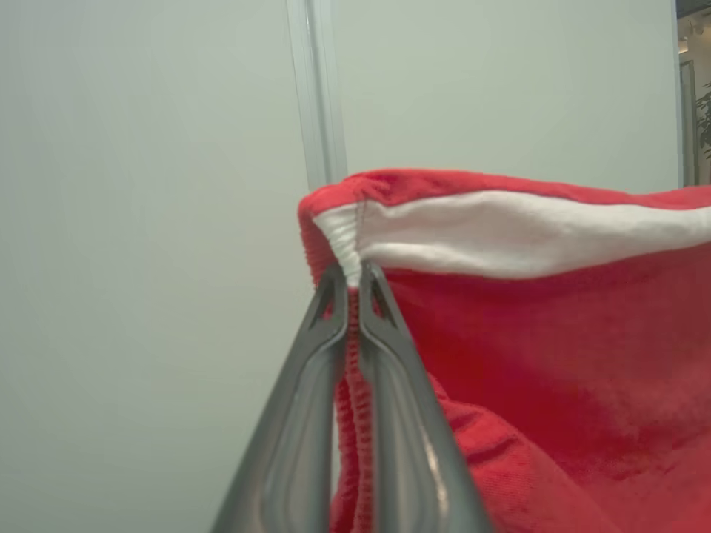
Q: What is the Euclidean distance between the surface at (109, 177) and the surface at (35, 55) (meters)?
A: 0.17
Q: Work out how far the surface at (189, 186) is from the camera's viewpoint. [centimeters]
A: 49
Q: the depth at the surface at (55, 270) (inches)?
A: 17
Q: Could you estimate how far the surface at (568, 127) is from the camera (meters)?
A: 0.80
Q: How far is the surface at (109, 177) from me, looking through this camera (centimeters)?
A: 45
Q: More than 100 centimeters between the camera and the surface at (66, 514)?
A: No.
